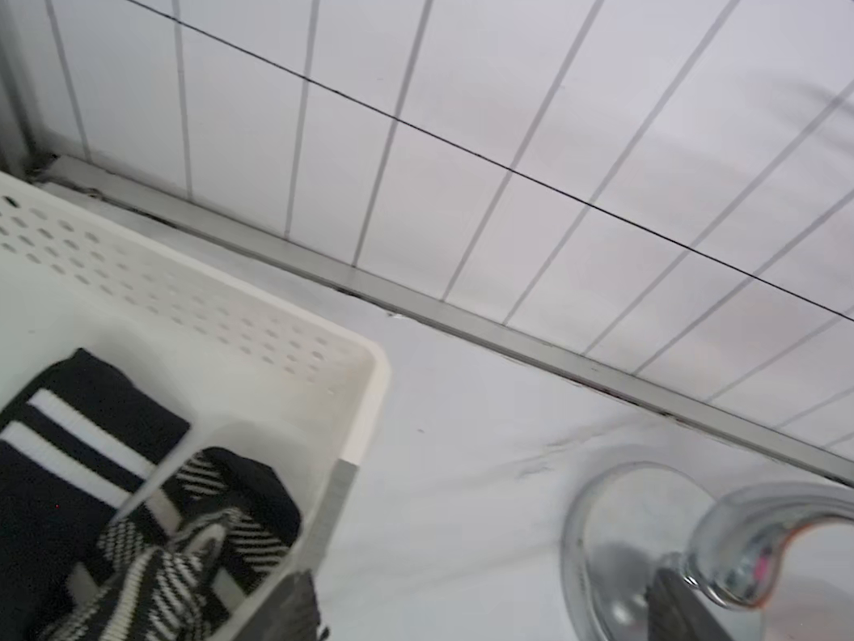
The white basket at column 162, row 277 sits 28.7 cm from the gripper's fingertips.
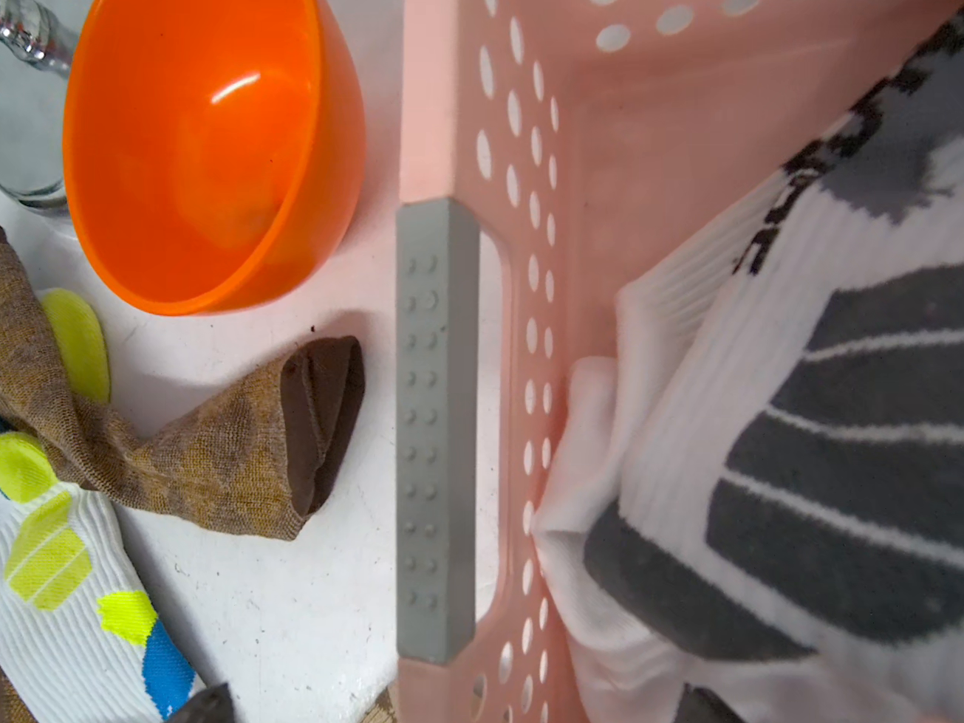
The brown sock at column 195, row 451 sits 14.6 cm from the gripper's fingertips.
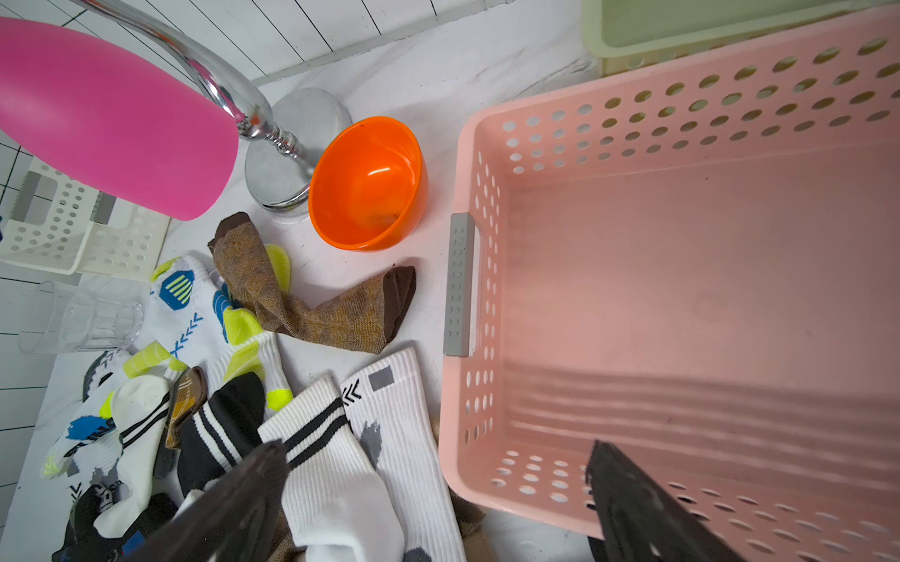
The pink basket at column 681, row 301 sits 19.5 cm from the gripper's fingertips.
